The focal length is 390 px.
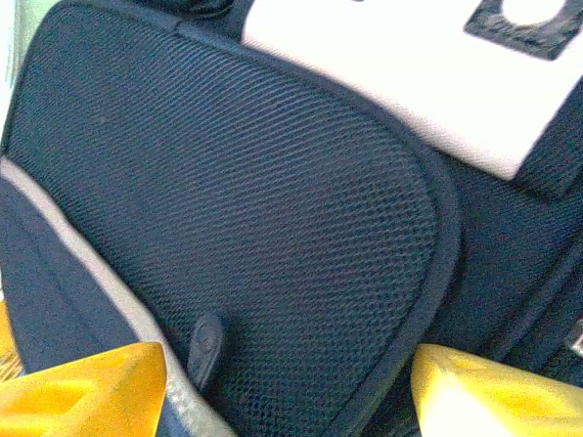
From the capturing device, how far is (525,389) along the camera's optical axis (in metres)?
0.07

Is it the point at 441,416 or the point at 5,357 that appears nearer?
the point at 441,416

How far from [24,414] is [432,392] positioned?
0.08 meters

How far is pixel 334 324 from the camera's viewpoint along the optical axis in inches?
3.76

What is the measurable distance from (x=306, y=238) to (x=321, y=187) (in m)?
0.01

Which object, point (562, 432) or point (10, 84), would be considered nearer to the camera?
point (562, 432)

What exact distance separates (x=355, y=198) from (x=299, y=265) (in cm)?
2.3

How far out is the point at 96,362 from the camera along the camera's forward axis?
3.06 inches

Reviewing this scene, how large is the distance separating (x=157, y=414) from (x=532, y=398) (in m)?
0.08

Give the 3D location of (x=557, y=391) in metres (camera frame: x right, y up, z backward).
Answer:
(0.048, -0.031, -0.069)

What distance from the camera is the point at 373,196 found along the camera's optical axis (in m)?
0.10

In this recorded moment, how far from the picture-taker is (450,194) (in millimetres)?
88

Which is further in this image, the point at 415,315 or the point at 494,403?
the point at 415,315

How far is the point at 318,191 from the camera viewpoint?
10.2cm

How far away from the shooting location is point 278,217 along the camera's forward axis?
108 mm

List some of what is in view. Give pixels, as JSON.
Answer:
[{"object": "mesh pocket", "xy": [267, 215]}]

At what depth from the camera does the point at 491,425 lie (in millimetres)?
60

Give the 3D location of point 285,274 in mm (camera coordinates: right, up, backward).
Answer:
(-2, -15, -105)
